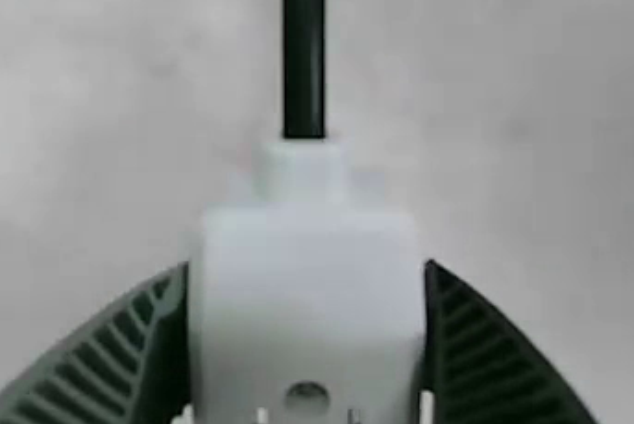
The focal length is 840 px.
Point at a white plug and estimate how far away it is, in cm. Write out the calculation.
Pixel: (305, 282)
Opposite edges: (189, 341), (422, 341)
Apparent span = 422 - 189 = 233 px
True span: about 3.0 cm
Depth = focal length * true span / apparent span = 840 * 3.0 / 233 = 10.8 cm
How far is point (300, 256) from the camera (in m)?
0.109
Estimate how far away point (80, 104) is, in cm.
13.0
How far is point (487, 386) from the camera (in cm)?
9.9
